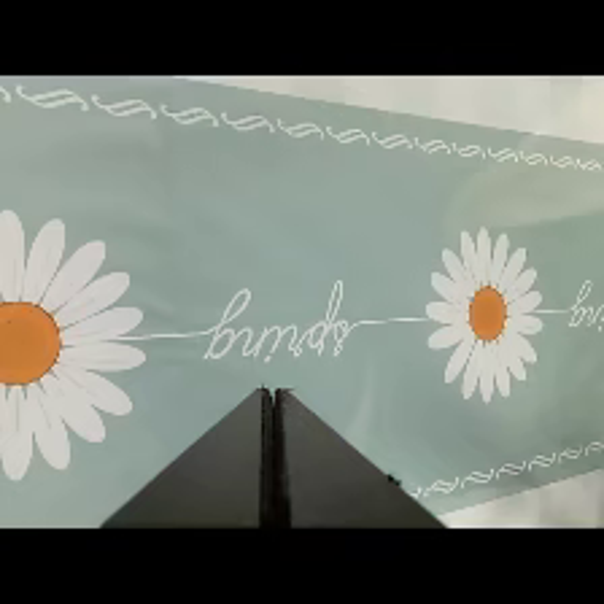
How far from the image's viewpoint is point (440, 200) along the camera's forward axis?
1.473ft

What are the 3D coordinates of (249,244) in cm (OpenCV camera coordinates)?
(-1.8, -3.9, 36.7)

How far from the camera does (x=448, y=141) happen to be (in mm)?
453

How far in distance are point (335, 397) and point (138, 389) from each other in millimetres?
126

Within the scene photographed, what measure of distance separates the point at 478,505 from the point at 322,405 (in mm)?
162

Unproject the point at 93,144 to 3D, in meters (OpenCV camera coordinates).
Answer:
(-0.093, -0.083, 0.320)

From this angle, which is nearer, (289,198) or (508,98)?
(289,198)

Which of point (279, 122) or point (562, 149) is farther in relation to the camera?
point (562, 149)

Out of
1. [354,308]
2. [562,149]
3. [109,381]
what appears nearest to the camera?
[109,381]

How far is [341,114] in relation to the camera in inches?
15.85

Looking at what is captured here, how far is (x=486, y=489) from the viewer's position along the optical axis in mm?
472

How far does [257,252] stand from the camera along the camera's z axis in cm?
37.0

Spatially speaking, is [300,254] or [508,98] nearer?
[300,254]

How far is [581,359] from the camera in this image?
53.4 centimetres

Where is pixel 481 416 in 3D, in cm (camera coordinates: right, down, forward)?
(14.5, 7.5, 46.9)

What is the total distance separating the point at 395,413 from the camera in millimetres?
425

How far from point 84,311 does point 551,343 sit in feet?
1.207

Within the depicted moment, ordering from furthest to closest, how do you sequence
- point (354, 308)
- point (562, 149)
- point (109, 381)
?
point (562, 149) > point (354, 308) > point (109, 381)

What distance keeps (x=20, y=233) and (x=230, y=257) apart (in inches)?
4.36

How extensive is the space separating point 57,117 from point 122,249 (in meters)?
0.070

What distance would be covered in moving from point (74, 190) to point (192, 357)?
0.343ft

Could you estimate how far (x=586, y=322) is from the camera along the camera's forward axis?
21.20 inches

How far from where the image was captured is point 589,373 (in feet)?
1.770
